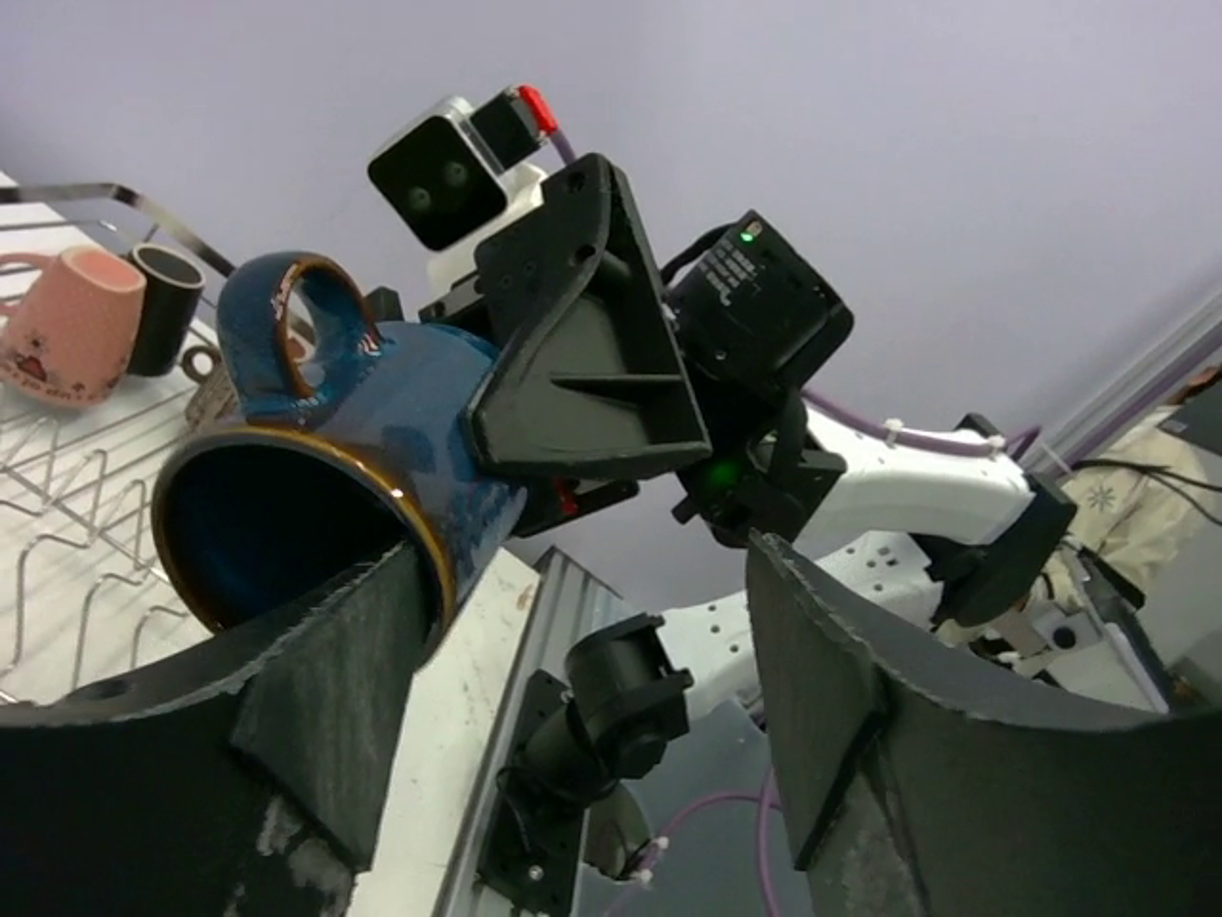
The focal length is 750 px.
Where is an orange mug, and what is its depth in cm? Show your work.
Pixel: (69, 333)
Edge pixels: (73, 247), (73, 405)
Size in pixels = 405 - 247 = 158 px
Real size: about 10.0 cm
Depth = focal length * real size / size in pixels = 750 * 10.0 / 158 = 47.5 cm
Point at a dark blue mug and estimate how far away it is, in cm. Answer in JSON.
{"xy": [340, 459], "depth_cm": 13.4}
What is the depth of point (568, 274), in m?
0.21
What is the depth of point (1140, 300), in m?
0.68
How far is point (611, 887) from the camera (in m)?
0.53
